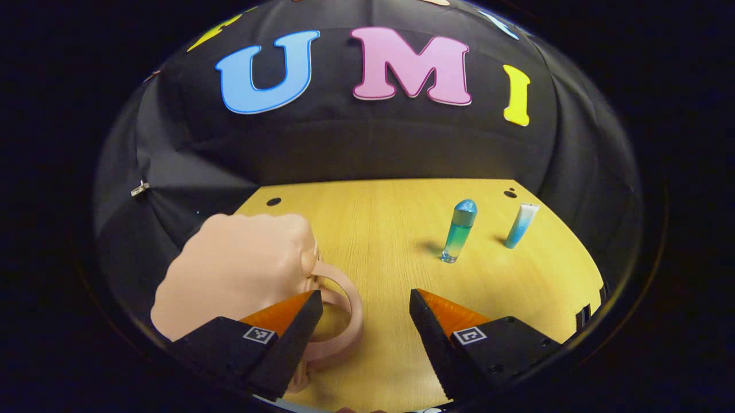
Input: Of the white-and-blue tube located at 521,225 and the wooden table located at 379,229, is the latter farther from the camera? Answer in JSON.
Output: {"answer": true}
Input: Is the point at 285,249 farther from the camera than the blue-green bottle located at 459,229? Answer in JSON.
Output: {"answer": false}
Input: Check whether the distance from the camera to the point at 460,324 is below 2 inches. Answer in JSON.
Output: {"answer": false}
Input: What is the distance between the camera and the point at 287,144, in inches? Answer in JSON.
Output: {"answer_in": 20.1}
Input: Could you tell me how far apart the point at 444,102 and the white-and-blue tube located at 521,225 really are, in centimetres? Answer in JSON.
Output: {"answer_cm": 43.7}
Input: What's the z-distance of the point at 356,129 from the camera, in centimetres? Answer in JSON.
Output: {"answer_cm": 50.0}
